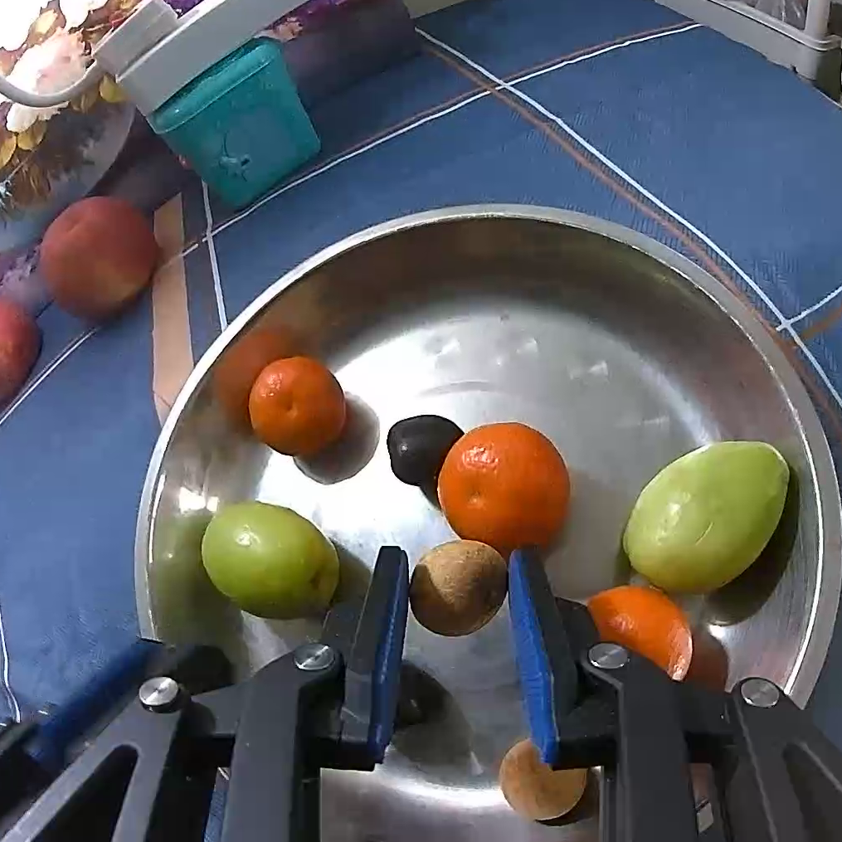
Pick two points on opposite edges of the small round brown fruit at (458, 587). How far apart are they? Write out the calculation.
Actual span ≈ 2.3 cm
Edges: (458, 541), (458, 635)
Span in pixels = 635 − 541 = 94 px
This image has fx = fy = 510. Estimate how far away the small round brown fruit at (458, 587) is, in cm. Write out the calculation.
Distance = focal length × actual span ÷ span in pixels = 510 × 2.3 ÷ 94 = 12.5 cm
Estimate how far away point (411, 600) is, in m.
0.118
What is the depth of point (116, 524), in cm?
20.0
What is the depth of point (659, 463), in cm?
16.0
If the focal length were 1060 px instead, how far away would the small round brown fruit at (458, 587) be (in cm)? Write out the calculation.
Distance = focal length × actual span ÷ span in pixels = 1060 × 2.3 ÷ 94 = 25.9 cm
